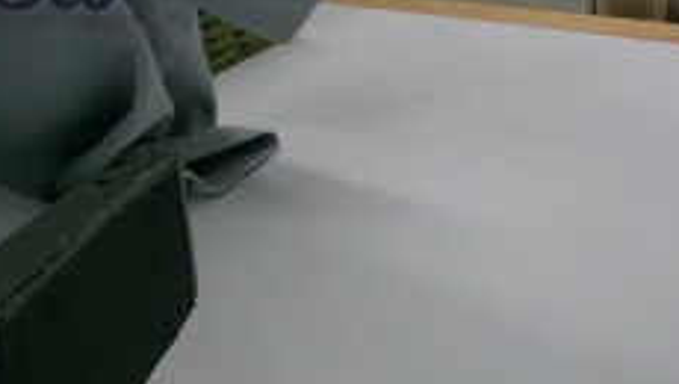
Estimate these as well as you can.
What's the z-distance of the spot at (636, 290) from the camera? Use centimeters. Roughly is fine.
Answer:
24 cm.
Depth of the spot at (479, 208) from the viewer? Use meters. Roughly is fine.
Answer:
0.31 m.
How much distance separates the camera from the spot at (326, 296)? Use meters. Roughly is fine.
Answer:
0.28 m.
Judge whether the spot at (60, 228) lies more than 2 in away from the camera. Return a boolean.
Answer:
True
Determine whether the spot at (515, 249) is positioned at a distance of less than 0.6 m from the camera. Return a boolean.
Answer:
True
